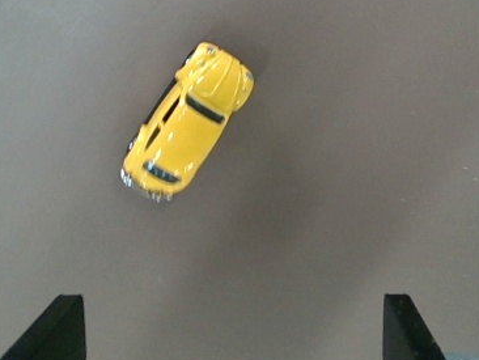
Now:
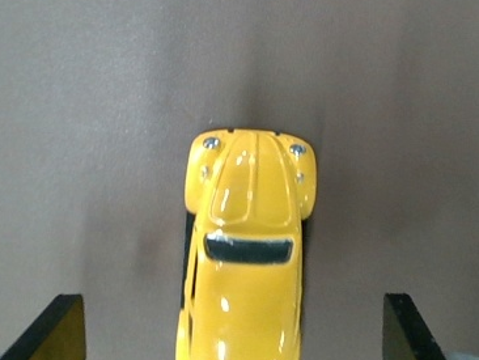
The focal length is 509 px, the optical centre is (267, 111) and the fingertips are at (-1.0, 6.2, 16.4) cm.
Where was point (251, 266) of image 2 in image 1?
[203, 118]
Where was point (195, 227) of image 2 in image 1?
[180, 85]
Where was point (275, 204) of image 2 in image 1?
[226, 96]
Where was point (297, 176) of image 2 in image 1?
[242, 88]
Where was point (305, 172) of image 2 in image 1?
[246, 89]
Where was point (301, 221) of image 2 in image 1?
[232, 111]
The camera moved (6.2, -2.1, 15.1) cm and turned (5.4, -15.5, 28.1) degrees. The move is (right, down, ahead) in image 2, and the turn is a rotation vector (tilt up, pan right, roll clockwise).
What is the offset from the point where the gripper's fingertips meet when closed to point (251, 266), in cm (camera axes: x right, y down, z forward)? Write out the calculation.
Same point in image 1: (203, 118)
Lens distortion: small
Corrected for the turn = (203, 118) rotated by (-5.4, 15.5, -28.1) degrees = (359, 161)
Disparity in x = 359 − 251 = 108 px
Pixels from centre = 359 − 267 = 92 px
Depth = (focal length × move right − pixels from centre × move ahead) ÷ disparity = (509 × 6.2 − 92 × 15.1) ÷ 108 = (3155.8 − 1389.2) ÷ 108 = 1766.6 ÷ 108 = 16.4 cm
Right of the camera = (x − centre x) × depth ÷ focal length = (251 − 267) × 16.4 ÷ 509 = -0.5 cm
Down from the camera = (y − centre y) × depth ÷ focal length = (266 − 111) × 16.4 ÷ 509 = 5.0 cm
Offset = (right, down, depth) − fingertips = (-0.5, 5.0, 16.4) − (-1.0, 6.2, 16.4) = (0.5, -1.2, 0.0) cm
Between the fingers? maybe
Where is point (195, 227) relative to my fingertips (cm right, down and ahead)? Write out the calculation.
Same point in image 1: (180, 85)
Lens distortion: small
Corrected for the turn = (180, 85) rotated by (-5.4, 15.5, -28.1) degrees = (323, 142)
Disparity in x = 323 − 195 = 128 px
Pixels from centre = 323 − 267 = 56 px
Depth = (focal length × move right − pixels from centre × move ahead) ÷ disparity = (509 × 6.2 − 56 × 15.1) ÷ 128 = (3155.8 − 845.6) ÷ 128 = 2310.2 ÷ 128 = 18.0 cm
Right of the camera = (x − centre x) × depth ÷ focal length = (195 − 267) × 18.0 ÷ 509 = -2.5 cm
Down from the camera = (y − centre y) × depth ÷ focal length = (227 − 111) × 18.0 ÷ 509 = 4.1 cm
Offset = (right, down, depth) − fingertips = (-2.5, 4.1, 18.0) − (-1.0, 6.2, 16.4) = (-1.5, -2.1, 1.6) cm
Between the fingers? no
